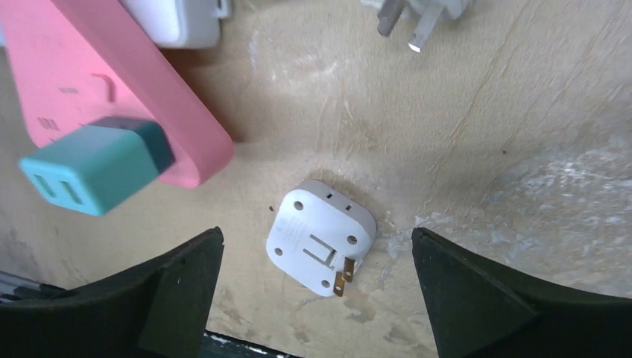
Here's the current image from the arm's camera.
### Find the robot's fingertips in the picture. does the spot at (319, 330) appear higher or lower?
lower

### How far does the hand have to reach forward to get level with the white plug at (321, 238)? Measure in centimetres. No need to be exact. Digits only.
2

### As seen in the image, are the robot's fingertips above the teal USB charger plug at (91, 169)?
no

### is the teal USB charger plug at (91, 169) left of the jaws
yes

